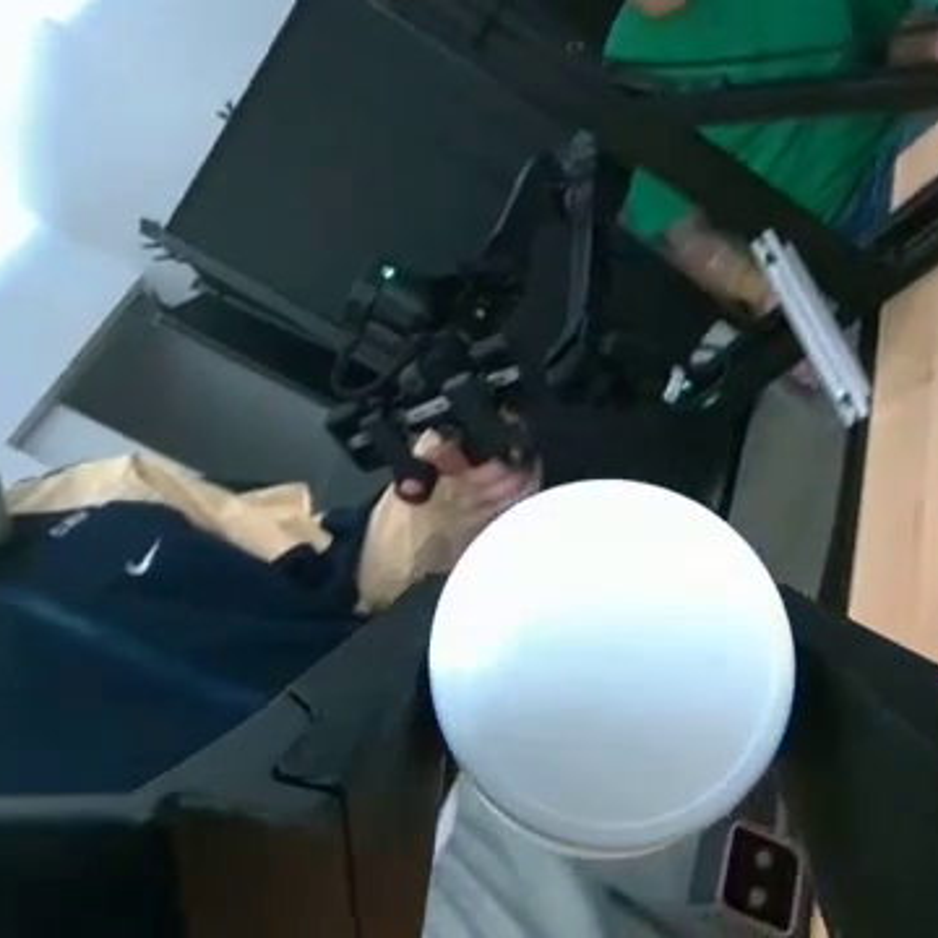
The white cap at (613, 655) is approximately 3.5 cm in width.
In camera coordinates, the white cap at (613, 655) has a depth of 8.0 cm.
